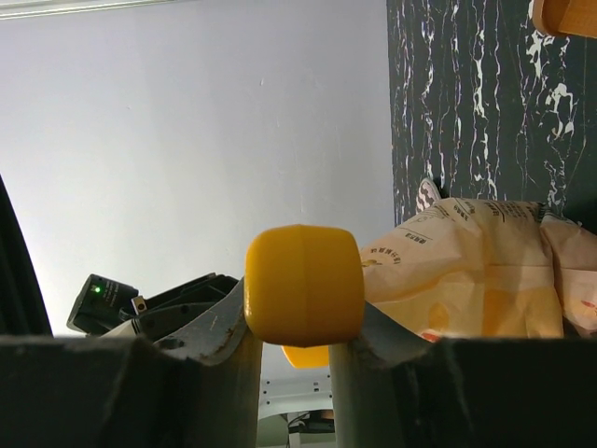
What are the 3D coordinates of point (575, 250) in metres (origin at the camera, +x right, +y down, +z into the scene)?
(0.182, 0.015, 0.241)

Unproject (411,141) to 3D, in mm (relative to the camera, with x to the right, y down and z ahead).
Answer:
(201, -158, 667)

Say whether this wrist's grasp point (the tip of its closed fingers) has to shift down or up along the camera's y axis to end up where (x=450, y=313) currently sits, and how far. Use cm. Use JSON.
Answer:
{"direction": "down", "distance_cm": 3.6}

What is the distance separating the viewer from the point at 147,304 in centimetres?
34.9

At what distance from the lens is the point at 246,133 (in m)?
0.84

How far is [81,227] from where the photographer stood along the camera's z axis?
90.9cm

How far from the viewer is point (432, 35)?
1.710 feet

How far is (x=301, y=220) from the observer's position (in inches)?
35.49

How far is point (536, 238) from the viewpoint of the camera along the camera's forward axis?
9.80 inches

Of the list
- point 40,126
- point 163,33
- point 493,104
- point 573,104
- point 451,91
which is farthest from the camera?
point 40,126

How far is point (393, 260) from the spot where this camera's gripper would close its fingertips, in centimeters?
10.5

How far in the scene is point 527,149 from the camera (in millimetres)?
330

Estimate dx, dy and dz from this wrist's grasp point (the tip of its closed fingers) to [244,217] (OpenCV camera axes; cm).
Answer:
(-13.9, -4.6, 75.0)

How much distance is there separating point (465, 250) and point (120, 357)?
0.24m

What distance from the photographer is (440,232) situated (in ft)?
0.81

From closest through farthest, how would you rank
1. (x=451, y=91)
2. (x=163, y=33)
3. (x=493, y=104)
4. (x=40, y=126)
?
(x=493, y=104), (x=451, y=91), (x=163, y=33), (x=40, y=126)

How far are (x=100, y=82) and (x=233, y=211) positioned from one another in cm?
41.2

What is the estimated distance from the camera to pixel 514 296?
0.802ft

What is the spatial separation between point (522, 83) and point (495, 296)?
0.21 m

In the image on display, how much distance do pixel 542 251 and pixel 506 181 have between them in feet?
0.48

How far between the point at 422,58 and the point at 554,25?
359 mm

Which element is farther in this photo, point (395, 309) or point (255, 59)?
point (255, 59)

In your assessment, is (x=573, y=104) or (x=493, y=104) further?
(x=493, y=104)

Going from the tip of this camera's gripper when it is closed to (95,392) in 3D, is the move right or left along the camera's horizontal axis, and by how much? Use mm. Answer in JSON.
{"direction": "left", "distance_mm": 16}

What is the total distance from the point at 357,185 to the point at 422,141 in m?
0.28

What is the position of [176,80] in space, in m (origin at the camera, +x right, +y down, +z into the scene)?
(-0.280, -0.329, 0.811)

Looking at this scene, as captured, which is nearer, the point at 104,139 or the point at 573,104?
the point at 573,104
